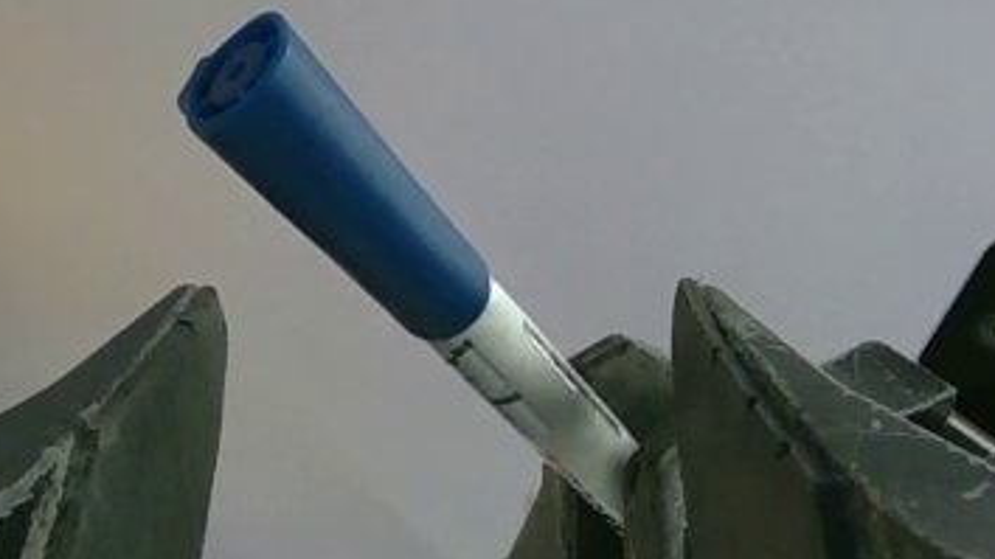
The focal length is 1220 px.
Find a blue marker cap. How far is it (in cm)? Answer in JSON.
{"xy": [274, 116], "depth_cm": 9.9}
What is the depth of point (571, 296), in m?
0.776
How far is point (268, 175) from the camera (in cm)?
10.4
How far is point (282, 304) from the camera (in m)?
0.796
